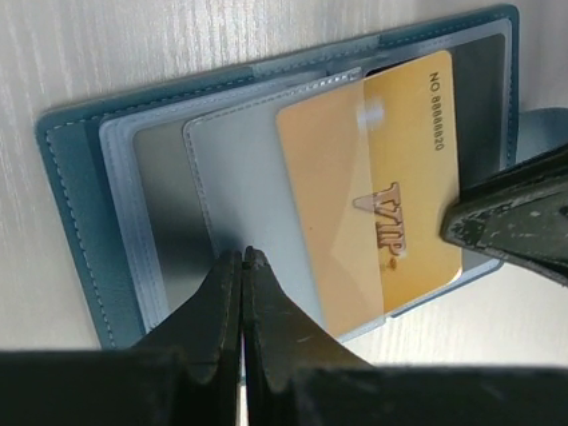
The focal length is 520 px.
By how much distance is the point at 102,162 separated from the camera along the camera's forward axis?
128 mm

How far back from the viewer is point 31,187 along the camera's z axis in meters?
0.12

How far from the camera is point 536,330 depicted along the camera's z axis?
0.26 m

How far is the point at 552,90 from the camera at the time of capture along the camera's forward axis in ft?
0.67

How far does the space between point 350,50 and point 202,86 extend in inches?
1.84

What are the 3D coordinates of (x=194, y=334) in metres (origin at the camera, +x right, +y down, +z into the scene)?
(-0.015, 0.020, 0.086)

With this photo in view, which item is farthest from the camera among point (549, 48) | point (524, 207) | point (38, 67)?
point (549, 48)

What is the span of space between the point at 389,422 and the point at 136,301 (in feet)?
0.41

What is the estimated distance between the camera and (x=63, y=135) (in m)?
0.12

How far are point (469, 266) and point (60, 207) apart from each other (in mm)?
152

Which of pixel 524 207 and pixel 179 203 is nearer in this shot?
pixel 179 203

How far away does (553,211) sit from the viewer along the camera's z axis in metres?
0.16

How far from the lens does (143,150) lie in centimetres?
13.0

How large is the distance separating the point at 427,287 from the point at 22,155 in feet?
0.45

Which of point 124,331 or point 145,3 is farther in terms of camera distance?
point 124,331

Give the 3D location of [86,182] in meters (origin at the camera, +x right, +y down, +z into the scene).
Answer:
(-0.050, -0.008, 0.129)

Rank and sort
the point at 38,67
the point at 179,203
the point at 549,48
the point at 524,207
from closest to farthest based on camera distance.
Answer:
the point at 38,67 → the point at 179,203 → the point at 524,207 → the point at 549,48

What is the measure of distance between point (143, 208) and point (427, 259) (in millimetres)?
100

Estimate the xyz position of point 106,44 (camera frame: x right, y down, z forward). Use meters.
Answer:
(-0.043, -0.041, 0.122)

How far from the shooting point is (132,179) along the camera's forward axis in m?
0.13

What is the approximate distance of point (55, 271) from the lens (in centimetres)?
13.5
